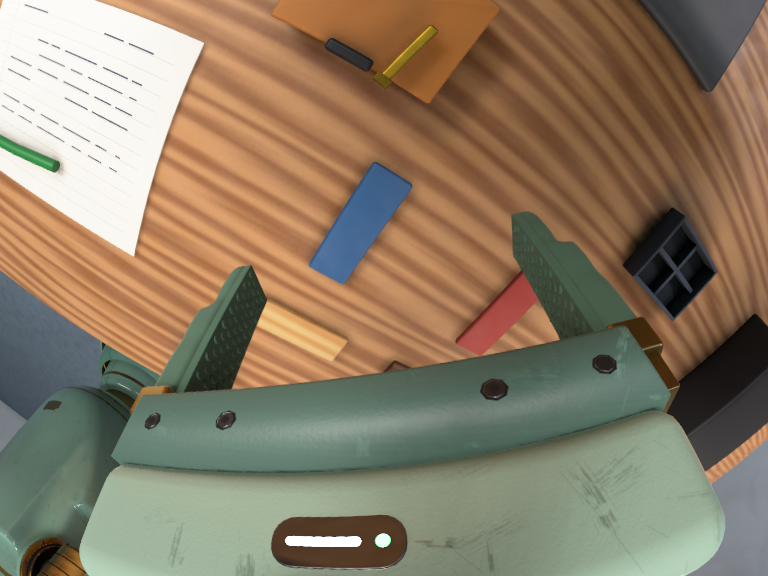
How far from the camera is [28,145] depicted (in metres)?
0.26

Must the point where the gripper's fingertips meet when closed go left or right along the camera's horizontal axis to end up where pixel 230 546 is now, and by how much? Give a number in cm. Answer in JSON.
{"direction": "left", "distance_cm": 2.1}

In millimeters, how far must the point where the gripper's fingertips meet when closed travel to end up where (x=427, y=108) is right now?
182

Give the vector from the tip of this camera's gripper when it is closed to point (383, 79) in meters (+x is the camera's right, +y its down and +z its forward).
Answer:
(0.001, -0.122, 0.059)

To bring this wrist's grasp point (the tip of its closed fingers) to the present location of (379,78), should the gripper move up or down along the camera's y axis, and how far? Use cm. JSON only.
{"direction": "up", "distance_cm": 12.3}

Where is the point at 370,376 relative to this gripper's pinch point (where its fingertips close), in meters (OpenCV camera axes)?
(-0.001, 0.029, -0.085)

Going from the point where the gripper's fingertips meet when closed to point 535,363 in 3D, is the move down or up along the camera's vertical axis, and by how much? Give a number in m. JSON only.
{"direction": "down", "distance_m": 0.026}

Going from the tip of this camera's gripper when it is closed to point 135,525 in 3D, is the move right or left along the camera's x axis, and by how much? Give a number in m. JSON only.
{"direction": "left", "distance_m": 0.042}

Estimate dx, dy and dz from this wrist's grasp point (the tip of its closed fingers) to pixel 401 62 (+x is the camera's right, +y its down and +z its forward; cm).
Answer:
(1.2, -13.3, 5.3)

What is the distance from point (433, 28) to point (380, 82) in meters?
0.05

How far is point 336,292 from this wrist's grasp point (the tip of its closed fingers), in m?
0.22

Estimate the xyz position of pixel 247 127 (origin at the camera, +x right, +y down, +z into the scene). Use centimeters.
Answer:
(-11.6, -13.7, 27.8)

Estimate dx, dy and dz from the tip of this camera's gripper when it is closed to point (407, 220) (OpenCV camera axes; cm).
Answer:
(2.2, -4.9, 17.5)

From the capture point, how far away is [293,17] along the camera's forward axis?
0.20 meters

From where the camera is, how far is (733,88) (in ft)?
0.73

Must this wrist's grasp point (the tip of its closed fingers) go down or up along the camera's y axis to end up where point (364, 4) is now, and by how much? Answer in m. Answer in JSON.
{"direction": "up", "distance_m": 0.177}

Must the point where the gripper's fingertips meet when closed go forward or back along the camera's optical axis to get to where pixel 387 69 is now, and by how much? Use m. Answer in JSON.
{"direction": "forward", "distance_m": 0.056}

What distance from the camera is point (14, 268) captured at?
0.35 metres
